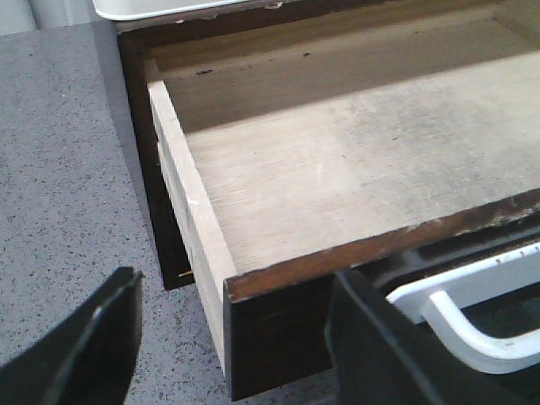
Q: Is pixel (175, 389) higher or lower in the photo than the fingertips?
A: Lower
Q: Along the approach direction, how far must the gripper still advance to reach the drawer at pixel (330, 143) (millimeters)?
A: 206
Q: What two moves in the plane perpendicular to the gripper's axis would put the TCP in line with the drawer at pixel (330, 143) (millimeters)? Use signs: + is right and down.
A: [63, 28]
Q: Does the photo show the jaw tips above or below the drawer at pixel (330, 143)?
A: Below
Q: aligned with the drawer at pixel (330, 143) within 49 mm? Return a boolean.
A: False
